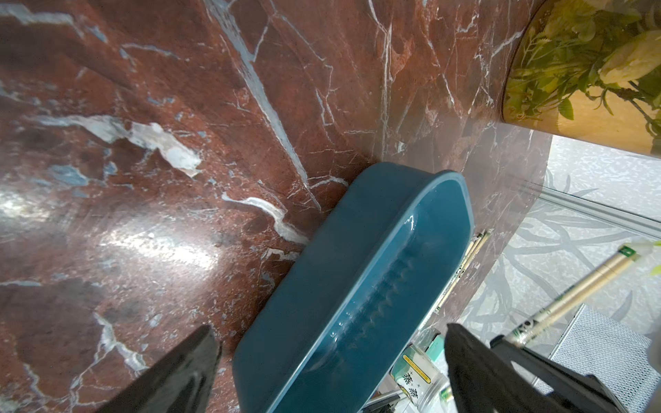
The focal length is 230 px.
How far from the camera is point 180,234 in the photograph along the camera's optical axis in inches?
5.11

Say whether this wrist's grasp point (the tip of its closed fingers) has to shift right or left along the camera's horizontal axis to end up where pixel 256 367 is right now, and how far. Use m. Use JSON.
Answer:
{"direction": "left", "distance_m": 0.049}

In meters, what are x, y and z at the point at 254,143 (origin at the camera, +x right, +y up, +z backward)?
(-0.044, 0.034, -0.135)

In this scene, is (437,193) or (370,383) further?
(370,383)

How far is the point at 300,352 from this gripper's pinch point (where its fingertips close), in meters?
0.05

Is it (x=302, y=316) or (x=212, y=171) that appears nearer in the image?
(x=212, y=171)

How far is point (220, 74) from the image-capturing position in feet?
0.37

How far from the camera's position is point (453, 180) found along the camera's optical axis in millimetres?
161

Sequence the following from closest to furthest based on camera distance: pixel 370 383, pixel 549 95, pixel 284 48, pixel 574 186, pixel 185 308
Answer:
pixel 284 48
pixel 185 308
pixel 370 383
pixel 549 95
pixel 574 186

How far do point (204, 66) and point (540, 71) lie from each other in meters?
0.36

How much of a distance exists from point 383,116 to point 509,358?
22.7cm

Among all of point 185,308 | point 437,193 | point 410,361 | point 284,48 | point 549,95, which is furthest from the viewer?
point 410,361

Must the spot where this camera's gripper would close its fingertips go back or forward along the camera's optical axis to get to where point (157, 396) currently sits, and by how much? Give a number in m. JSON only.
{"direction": "back", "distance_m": 0.031}

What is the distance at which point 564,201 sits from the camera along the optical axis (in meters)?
0.74

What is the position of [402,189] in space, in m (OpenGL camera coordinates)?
(0.048, 0.010, -0.153)

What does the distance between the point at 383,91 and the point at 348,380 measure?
10.80 inches

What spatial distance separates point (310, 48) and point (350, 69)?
3.3cm

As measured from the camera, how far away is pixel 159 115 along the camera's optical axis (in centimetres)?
10.5

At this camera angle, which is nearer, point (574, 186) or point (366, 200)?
point (366, 200)

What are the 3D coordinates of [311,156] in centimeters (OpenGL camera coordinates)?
(-1.3, 3.2, -16.2)

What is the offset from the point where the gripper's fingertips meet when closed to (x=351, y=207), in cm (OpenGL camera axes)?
(1.6, 4.9, -7.8)

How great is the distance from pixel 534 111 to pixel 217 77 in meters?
0.37

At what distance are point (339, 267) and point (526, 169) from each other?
59.4 centimetres

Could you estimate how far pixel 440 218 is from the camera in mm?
245

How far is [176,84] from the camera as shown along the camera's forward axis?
0.341 ft

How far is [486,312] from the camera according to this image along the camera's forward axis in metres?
0.77

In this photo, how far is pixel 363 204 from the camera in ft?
0.55
